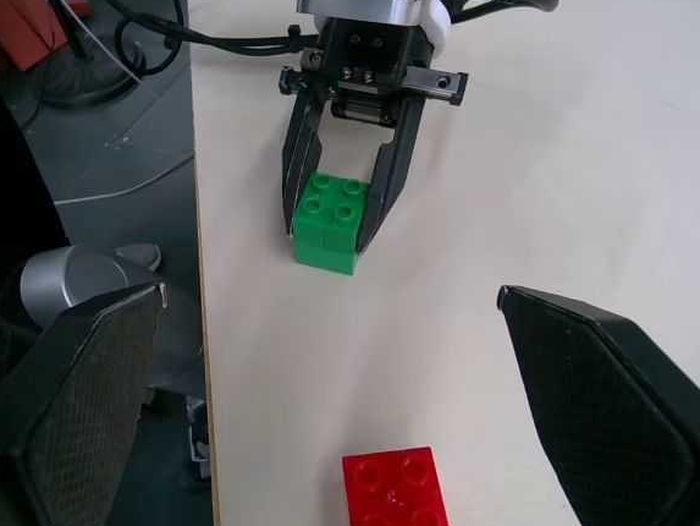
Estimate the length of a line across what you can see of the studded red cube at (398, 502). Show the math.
Real span ≈ 3.1 cm
Endpoints: (348, 510), (441, 497)
Apparent span = √((441 − 348)² + (510 − 497)²) = 94 px
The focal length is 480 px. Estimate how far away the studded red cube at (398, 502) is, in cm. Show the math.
Distance from the camera = focal length × real span ÷ apparent span = 480 × 3.1 ÷ 94 = 15.8 cm
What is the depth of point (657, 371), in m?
0.064
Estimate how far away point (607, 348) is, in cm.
6.8
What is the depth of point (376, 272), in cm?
24.5
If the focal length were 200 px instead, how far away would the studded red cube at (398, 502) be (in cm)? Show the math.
Distance from the camera = focal length × real span ÷ apparent span = 200 × 3.1 ÷ 94 = 6.6 cm
